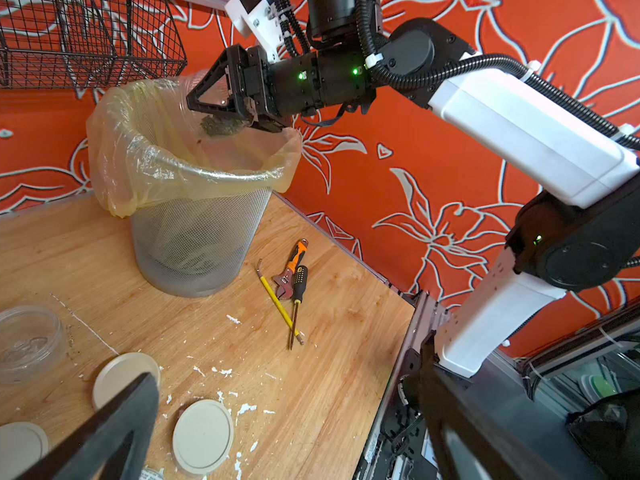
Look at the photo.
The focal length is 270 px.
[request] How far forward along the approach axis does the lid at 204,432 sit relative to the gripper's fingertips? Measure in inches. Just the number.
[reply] 6.0
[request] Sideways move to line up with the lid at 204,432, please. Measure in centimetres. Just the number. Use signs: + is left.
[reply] 11.5
